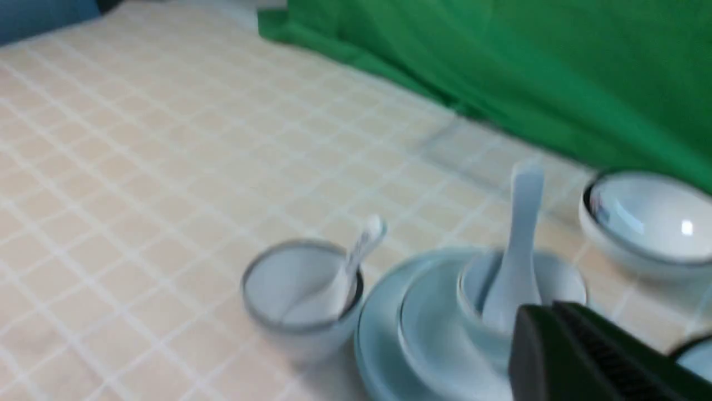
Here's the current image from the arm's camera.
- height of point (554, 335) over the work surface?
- ~25.0 centimeters
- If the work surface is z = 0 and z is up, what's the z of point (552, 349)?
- ~25.2 centimeters
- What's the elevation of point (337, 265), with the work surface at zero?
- ~7.0 centimeters
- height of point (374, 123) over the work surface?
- ~0.0 centimeters
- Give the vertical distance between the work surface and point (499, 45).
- ~8.6 centimeters
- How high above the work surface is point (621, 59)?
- ~11.2 centimeters
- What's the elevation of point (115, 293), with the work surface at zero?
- ~0.0 centimeters
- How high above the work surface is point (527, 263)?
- ~9.1 centimeters
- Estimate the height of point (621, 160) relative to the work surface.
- ~2.0 centimeters
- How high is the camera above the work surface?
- ~33.2 centimeters
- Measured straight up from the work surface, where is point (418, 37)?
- ~6.3 centimeters
